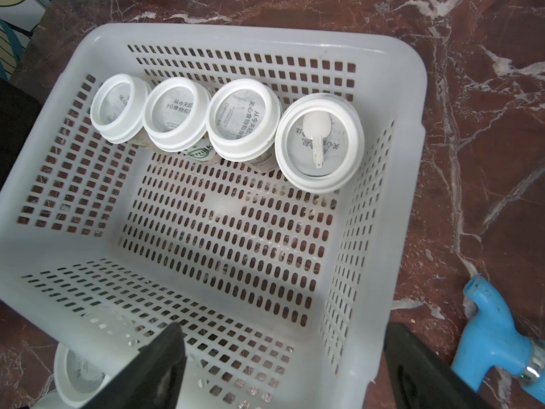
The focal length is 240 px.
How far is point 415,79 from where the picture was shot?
155mm

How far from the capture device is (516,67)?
0.772 ft

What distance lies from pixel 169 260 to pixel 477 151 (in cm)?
34.8

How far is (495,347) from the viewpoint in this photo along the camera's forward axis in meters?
0.18

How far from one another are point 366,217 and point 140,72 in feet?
0.99

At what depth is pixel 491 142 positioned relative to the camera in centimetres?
22.8

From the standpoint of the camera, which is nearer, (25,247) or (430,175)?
(430,175)

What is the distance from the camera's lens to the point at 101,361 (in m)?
0.18

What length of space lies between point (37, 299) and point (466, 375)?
34.6cm

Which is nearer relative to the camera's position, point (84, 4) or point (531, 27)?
point (531, 27)

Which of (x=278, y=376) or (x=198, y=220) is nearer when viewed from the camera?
(x=278, y=376)

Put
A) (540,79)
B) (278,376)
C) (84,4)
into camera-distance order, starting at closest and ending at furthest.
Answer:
(278,376)
(540,79)
(84,4)

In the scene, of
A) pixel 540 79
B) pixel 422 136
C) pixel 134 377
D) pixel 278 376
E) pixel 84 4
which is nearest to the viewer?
pixel 134 377

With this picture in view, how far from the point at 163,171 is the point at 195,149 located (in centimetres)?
9.2

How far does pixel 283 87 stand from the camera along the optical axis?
23.4cm

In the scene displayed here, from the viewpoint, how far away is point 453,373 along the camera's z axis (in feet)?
0.22

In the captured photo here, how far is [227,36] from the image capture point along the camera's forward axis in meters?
0.21

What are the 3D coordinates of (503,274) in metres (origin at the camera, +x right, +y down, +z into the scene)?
(0.201, 0.056, 0.205)

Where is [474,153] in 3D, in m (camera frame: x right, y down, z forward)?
(0.200, -0.047, 0.231)

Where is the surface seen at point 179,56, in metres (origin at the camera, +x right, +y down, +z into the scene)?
(-0.095, -0.143, 0.252)

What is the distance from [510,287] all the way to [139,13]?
2.039ft

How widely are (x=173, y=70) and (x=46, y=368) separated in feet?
1.22

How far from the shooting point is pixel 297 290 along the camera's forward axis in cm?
24.6
